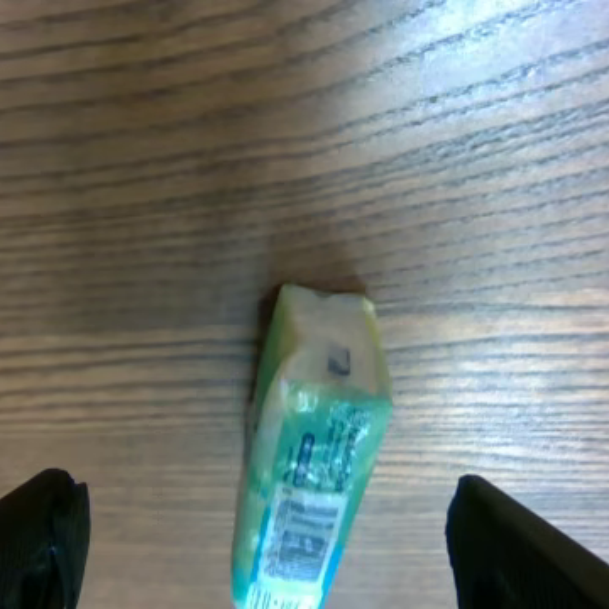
The end effector reaches the teal packet @ [322, 395] with its fingertips after moving one centimetre to the right, one centimetre up and two centimetres forward.
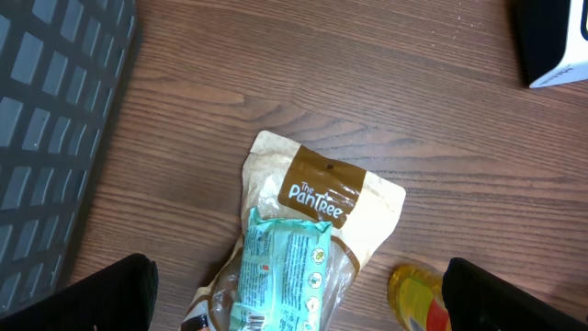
The end effector reaches the teal packet @ [278, 300] with its fingertips after moving one centimetre to the left, thirteen centimetres down and ten centimetres forward.
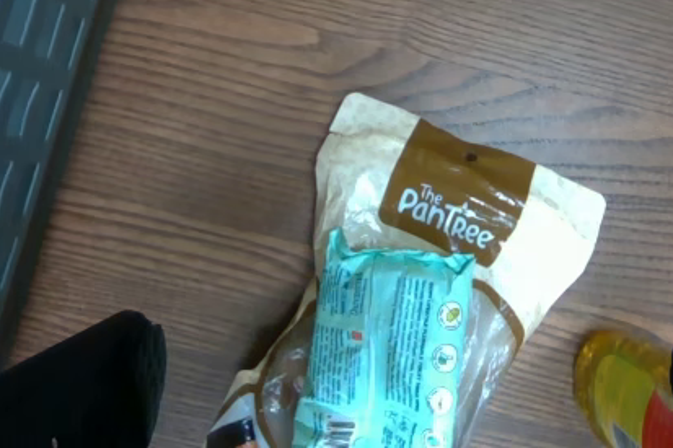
The end effector reaches the teal packet @ [380, 393] with its fingertips after moving one centimetre to the left, thirteen centimetres down and ten centimetres forward.
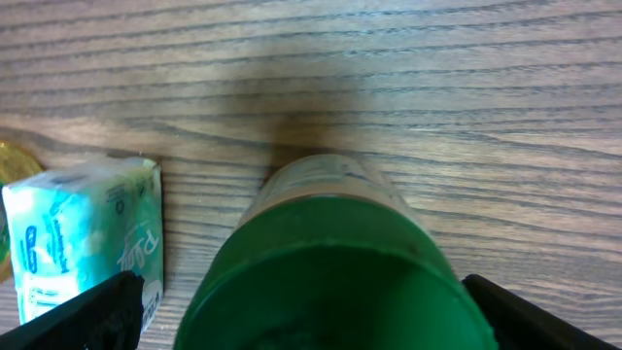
The end effector reaches the teal packet @ [85, 208] with its fingertips after moving seven centimetres to the left, two centimetres up and one centimetre forward.
